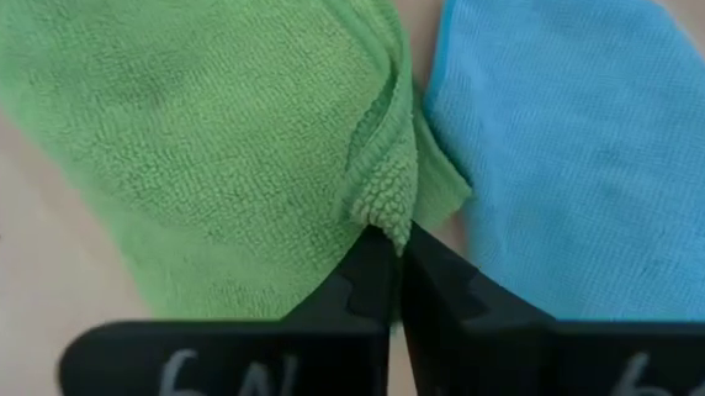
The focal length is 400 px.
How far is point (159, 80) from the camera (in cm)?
17.2
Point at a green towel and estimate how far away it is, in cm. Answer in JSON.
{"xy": [197, 70], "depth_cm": 17.4}
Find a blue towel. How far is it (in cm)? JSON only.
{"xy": [598, 136], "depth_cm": 16.4}
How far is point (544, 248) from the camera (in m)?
0.16
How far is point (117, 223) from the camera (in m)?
0.18
